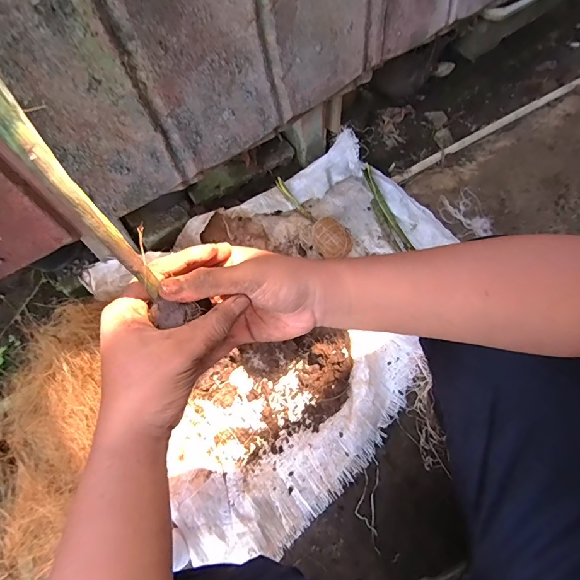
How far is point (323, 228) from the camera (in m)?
0.835
